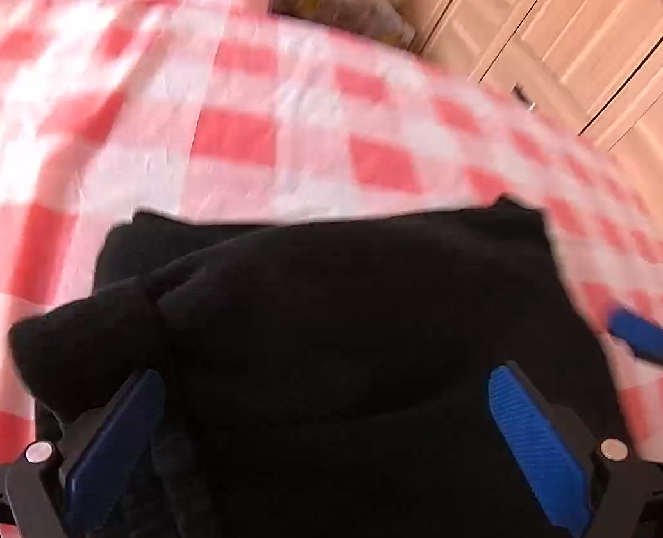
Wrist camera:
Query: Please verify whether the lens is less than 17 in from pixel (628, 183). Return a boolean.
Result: false
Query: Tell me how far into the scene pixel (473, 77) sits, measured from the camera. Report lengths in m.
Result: Roughly 1.058 m from the viewpoint.
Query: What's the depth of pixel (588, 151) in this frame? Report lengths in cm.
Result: 54.4 cm or so.
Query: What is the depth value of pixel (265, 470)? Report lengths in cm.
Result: Approximately 12.6 cm.
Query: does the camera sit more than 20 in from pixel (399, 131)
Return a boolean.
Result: false
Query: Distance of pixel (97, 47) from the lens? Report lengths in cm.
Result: Pixel (97, 47) sits about 25.5 cm away.
